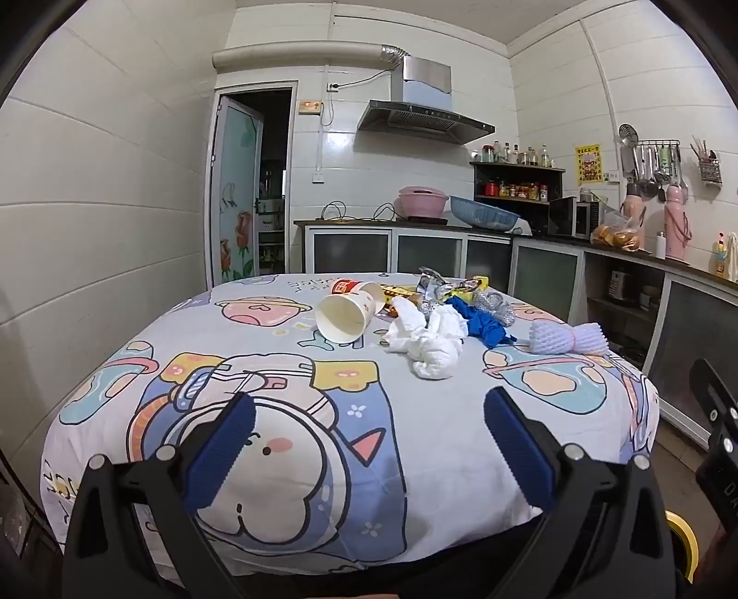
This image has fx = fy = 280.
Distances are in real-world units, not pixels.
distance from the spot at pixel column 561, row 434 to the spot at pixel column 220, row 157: 2.60 meters
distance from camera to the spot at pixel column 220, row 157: 1.86 meters
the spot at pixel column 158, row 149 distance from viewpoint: 1.02 meters
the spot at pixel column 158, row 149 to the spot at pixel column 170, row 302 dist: 0.91 meters
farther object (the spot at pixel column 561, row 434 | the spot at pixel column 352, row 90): the spot at pixel column 352, row 90
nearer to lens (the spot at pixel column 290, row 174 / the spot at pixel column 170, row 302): the spot at pixel column 170, row 302
